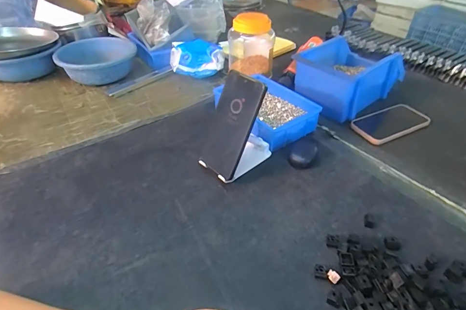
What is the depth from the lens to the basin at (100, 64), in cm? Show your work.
Edges: (52, 58), (136, 53)
True span across the view ~ 22.3 cm
Apparent span = sqrt((136 - 52)**2 + (58 - 53)**2) = 84 px
Focal length ~ 310 px
Depth = focal length * true span / apparent span = 310 * 22.3 / 84 = 82.3 cm
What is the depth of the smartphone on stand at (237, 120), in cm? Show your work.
Edges: (250, 76), (214, 172)
True span across the view ~ 16.7 cm
Apparent span = sqrt((250 - 214)**2 + (172 - 76)**2) = 103 px
Depth = focal length * true span / apparent span = 310 * 16.7 / 103 = 50.3 cm
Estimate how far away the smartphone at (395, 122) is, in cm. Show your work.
Edges: (359, 135), (422, 113)
True span across the view ~ 14.0 cm
Apparent span = sqrt((422 - 359)**2 + (135 - 113)**2) = 67 px
Depth = focal length * true span / apparent span = 310 * 14.0 / 67 = 64.8 cm
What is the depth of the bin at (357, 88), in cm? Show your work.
Edges: (294, 77), (404, 77)
True span across the view ~ 25.5 cm
Apparent span = 404 - 294 = 110 px
Depth = focal length * true span / apparent span = 310 * 25.5 / 110 = 71.9 cm
